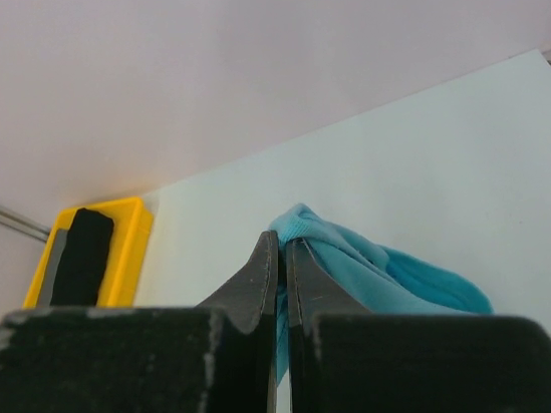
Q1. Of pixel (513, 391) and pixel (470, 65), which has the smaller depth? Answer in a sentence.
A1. Pixel (513, 391) is in front.

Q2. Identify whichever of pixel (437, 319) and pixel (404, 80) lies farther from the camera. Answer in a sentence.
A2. That would be pixel (404, 80).

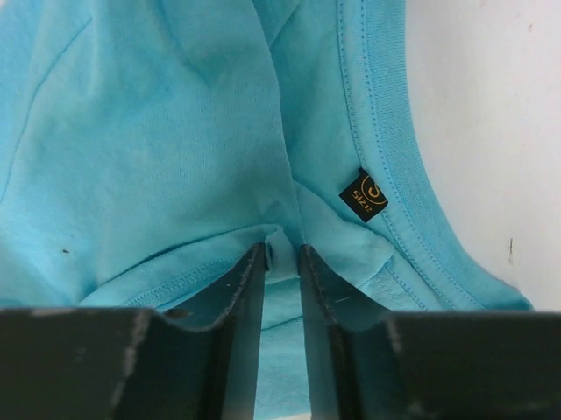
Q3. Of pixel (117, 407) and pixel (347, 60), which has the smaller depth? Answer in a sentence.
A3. Pixel (117, 407) is in front.

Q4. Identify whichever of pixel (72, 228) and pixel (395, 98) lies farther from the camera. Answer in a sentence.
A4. That would be pixel (72, 228).

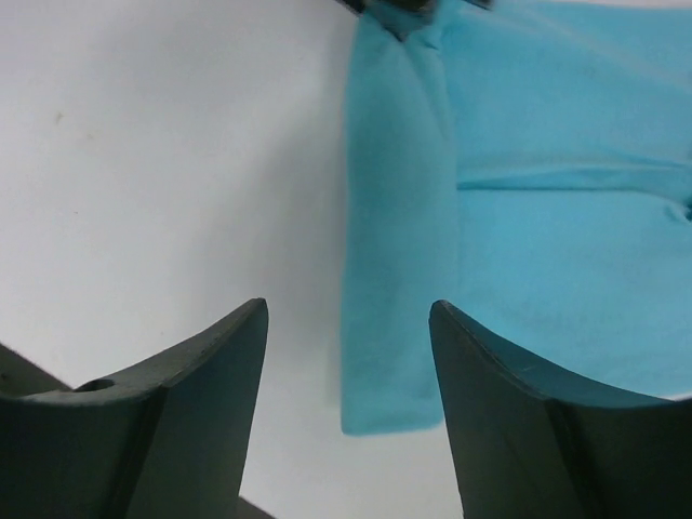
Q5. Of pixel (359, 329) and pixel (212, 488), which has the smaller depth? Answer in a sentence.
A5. Pixel (212, 488) is in front.

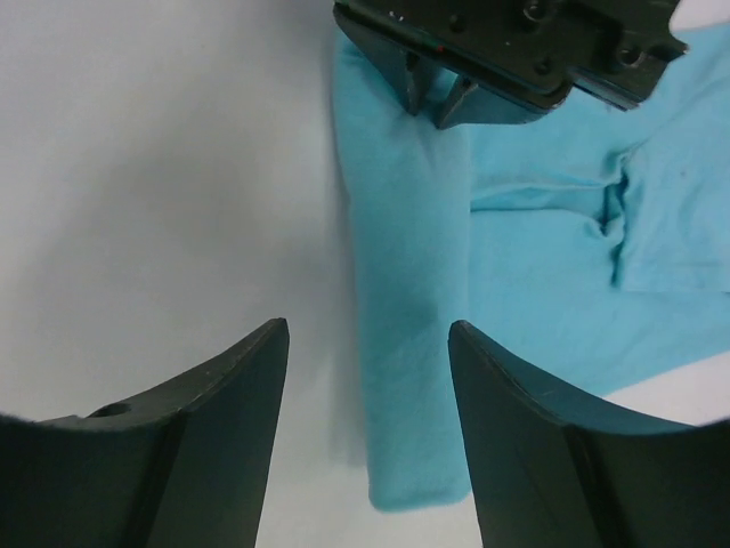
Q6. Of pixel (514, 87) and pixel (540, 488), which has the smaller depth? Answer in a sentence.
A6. Pixel (540, 488) is in front.

